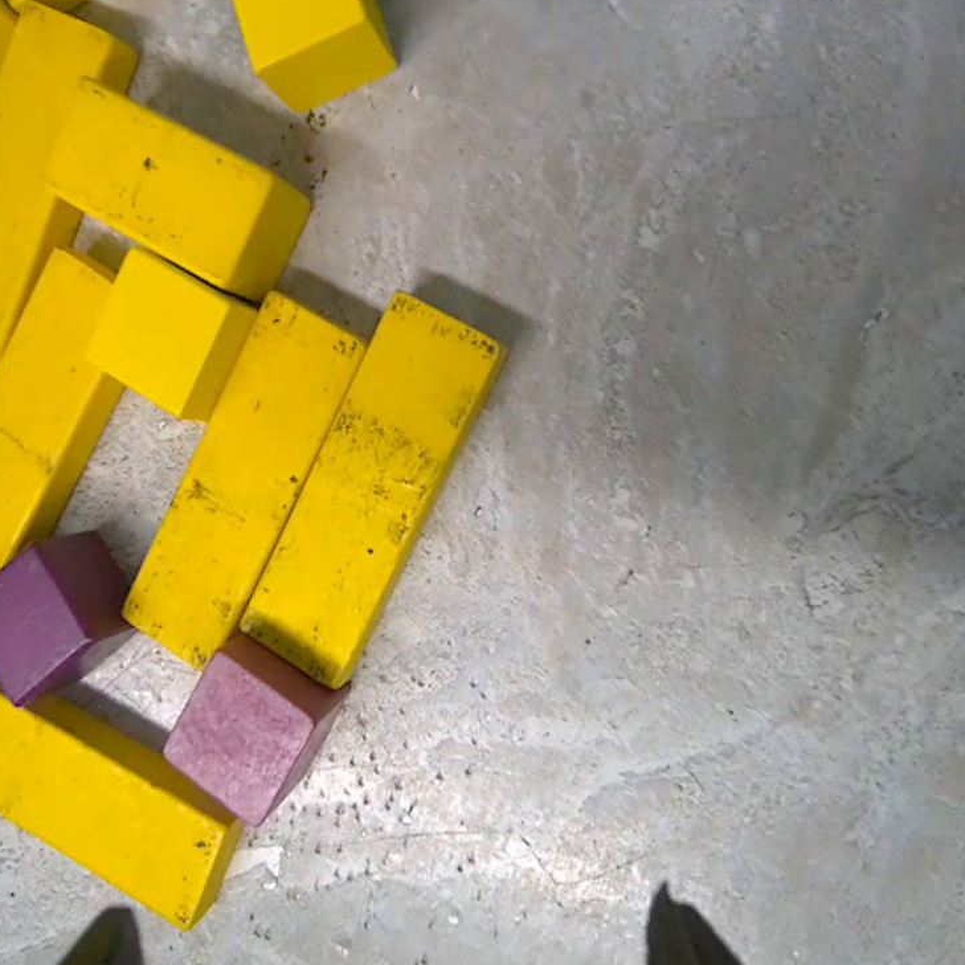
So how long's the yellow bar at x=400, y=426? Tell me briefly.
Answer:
Roughly 9.0 cm.
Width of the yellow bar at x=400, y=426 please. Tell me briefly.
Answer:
Something like 3.1 cm.
